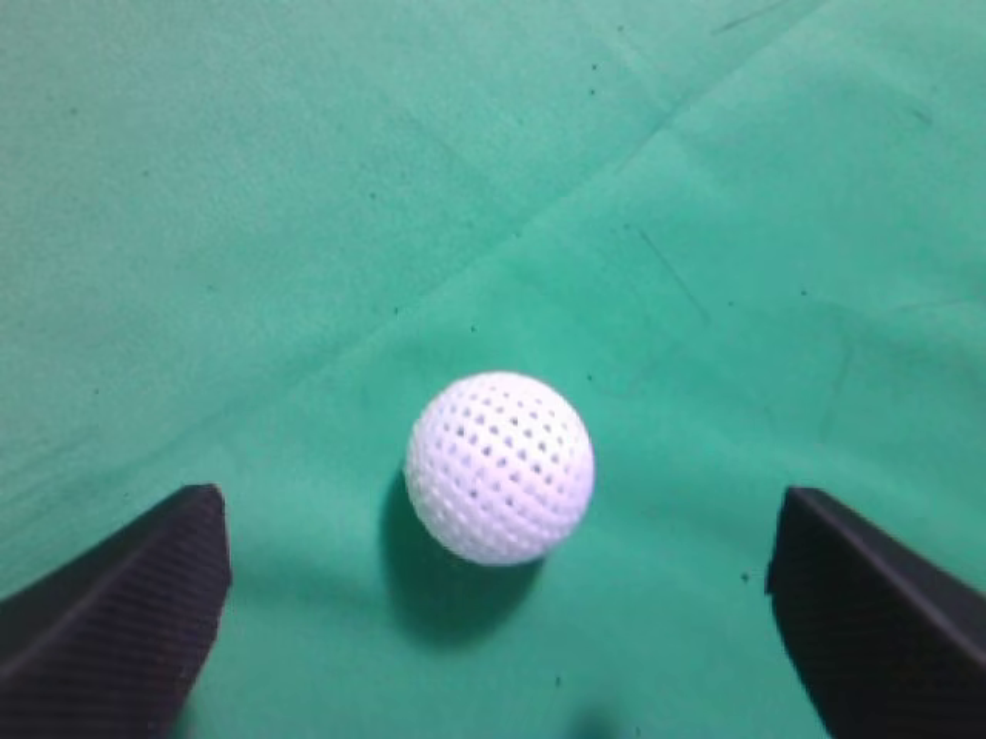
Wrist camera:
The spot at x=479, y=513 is 3.9 centimetres above the table.
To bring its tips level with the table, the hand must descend 6.6 centimetres.
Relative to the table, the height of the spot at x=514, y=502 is 4.0 centimetres.
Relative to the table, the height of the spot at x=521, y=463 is 4.0 centimetres.
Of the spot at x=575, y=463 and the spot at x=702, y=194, the spot at x=702, y=194 is lower.
